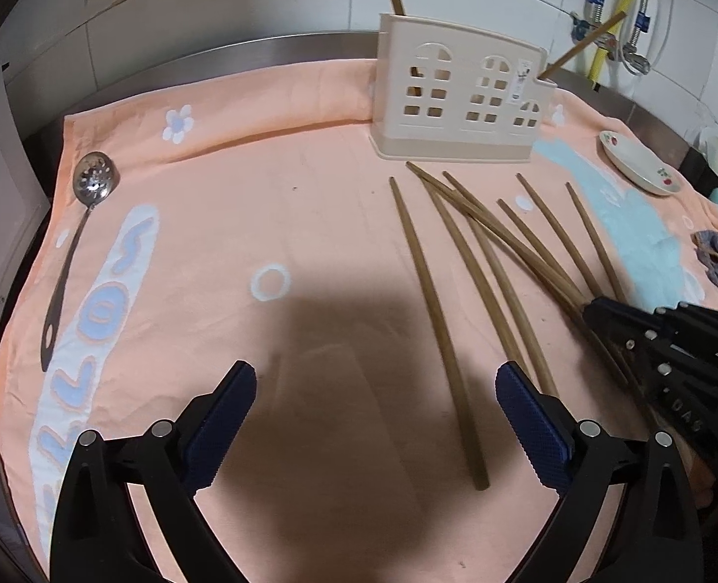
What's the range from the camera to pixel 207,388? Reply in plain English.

Close to 14.2 cm.

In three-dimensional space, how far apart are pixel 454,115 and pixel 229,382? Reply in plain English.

About 27.7 cm apart.

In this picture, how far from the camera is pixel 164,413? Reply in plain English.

13.0 cm.

